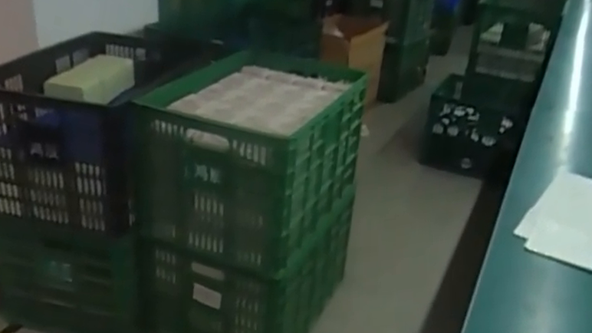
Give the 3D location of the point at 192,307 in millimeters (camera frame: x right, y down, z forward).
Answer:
(-295, 399, 1674)

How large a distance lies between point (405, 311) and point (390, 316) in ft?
0.184

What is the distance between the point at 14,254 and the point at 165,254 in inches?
19.14

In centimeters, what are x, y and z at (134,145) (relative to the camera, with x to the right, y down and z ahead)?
(-40.7, -5.3, 148.9)

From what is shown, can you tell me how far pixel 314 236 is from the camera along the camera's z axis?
1.703 m

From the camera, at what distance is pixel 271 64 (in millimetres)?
1811

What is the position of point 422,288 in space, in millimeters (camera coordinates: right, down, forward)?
(429, 411, 1997)

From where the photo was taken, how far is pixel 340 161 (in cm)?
174.4

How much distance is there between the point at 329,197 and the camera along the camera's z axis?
1.745 metres

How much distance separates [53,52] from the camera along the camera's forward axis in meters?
1.853

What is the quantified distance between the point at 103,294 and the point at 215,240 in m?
0.427

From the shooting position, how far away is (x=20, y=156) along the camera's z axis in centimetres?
155.5

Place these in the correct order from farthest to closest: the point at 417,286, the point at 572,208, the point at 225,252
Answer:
the point at 417,286 → the point at 225,252 → the point at 572,208

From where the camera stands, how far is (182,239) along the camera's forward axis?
1.579m

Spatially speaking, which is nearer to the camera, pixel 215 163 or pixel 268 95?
pixel 215 163

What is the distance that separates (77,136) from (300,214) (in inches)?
23.83

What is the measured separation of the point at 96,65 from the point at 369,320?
118.4 cm

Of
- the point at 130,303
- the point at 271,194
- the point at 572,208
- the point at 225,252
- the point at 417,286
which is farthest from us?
the point at 417,286

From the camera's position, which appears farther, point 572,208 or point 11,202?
point 11,202

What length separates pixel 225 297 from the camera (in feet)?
5.326

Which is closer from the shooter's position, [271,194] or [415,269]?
[271,194]

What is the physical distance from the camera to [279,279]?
1.565 meters

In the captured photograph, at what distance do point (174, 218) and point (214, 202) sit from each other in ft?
0.457
